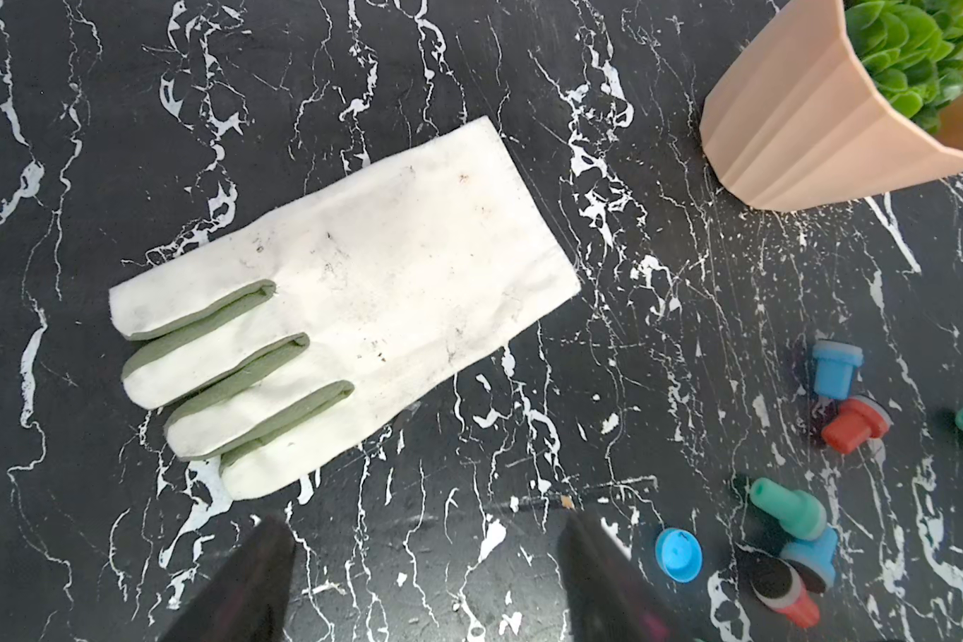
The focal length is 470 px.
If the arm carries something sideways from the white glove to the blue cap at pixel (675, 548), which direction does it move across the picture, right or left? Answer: right
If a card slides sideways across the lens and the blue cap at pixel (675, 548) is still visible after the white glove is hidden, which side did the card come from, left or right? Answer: left
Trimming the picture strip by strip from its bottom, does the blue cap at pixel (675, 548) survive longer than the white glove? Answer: no
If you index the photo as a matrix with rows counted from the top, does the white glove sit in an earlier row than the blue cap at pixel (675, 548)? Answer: yes
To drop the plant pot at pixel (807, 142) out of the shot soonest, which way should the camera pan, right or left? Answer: left
